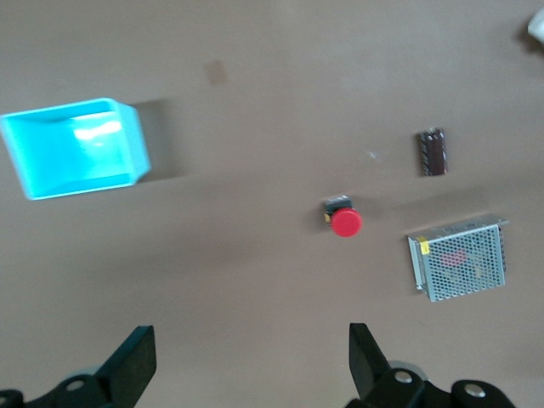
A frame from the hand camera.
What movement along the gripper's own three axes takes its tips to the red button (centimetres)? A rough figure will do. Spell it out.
ten centimetres to the right, two centimetres up, twenty-six centimetres forward

